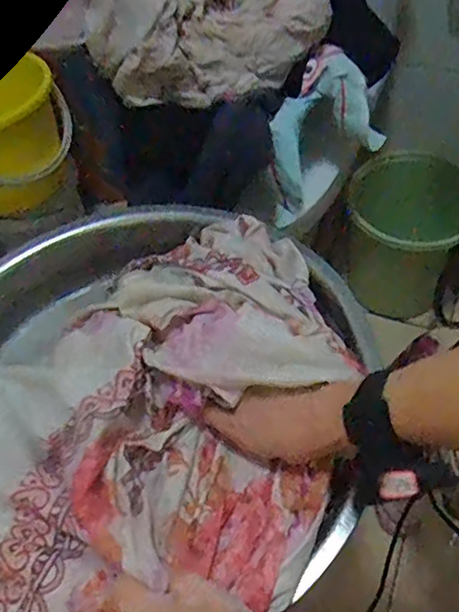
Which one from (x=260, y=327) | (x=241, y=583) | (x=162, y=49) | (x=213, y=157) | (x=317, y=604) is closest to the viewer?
(x=241, y=583)

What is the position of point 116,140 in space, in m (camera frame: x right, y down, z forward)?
(-0.161, -0.238, 0.835)

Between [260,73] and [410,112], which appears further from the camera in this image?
[410,112]

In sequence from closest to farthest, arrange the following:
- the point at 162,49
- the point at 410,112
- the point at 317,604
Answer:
the point at 162,49, the point at 317,604, the point at 410,112

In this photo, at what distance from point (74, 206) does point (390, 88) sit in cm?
70.2

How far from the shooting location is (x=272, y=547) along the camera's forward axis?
0.431m

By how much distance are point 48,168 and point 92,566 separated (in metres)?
0.957

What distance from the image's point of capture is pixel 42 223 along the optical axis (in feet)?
4.254

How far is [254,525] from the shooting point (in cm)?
45.8

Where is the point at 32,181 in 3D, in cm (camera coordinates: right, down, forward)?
(-41.0, -26.1, 123.5)

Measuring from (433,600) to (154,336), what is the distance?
67.1cm

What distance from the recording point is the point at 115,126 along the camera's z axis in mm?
820

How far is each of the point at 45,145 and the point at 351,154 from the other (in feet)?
2.090

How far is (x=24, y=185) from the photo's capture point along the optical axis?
1236 millimetres

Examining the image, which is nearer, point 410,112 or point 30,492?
point 30,492

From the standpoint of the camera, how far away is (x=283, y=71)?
0.812 metres

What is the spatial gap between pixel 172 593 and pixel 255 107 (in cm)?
64.9

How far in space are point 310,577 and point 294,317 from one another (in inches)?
8.49

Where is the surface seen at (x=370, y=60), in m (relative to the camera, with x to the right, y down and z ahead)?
(0.262, -0.453, 1.037)

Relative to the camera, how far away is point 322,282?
0.605 meters

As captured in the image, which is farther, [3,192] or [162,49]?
[3,192]

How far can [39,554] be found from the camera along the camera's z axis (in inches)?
17.21

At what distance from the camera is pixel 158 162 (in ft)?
2.753
